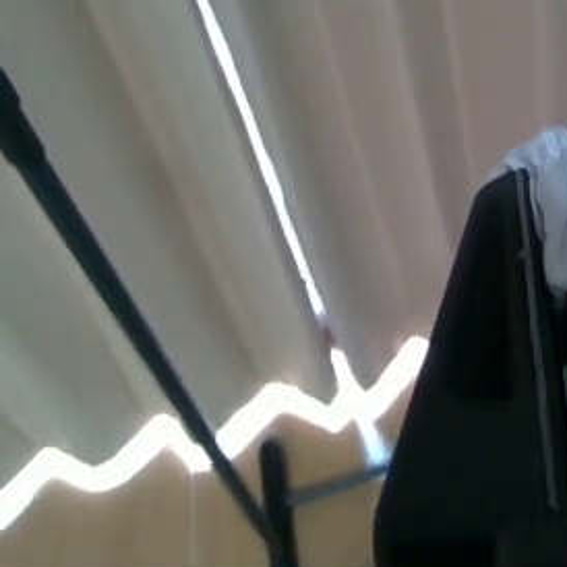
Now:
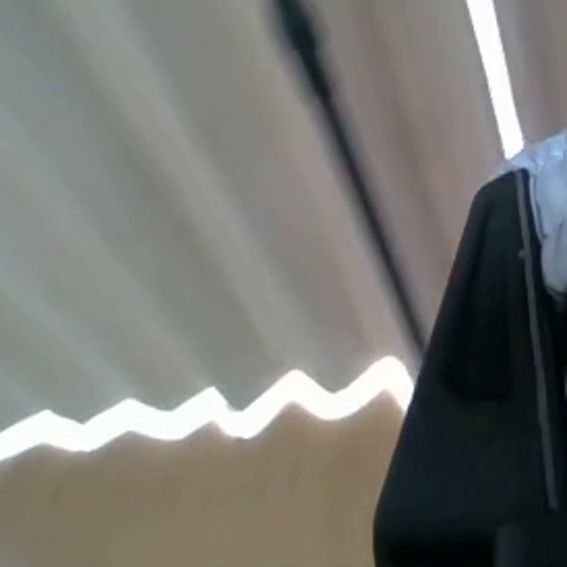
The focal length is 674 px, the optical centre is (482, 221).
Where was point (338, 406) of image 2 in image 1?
[104, 480]
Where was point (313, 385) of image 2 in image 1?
[71, 461]
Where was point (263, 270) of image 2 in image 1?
out of view
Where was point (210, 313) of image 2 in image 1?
out of view
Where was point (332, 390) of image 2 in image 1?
[94, 462]
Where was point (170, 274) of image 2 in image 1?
out of view
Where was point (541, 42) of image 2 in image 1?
[291, 80]
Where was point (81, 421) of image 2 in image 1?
out of view
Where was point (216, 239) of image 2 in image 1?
out of view
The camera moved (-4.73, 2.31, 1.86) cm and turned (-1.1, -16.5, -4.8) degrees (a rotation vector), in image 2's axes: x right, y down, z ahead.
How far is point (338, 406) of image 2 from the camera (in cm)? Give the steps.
In image 1: (104, 480)
Lens distortion: small
With the camera's turn undone = (104, 480) rotated by (1.1, 16.5, 4.8) degrees = (314, 417)
Shift in x = 314 - 338 = -24 px
Pixels from centre = 314 - 482 = -168 px
Depth = (focal length * move right - pixels from centre * move ahead) / shift = (674 * (-4.73) - (-168) * 1.86) / (-24) = (-3188.02 - (-312.48)) / (-24) = -2875.54 / (-24) = 119.8 cm
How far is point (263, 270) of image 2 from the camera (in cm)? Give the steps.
In image 1: out of view, so can't triangulate
Depth: about 103.1 cm
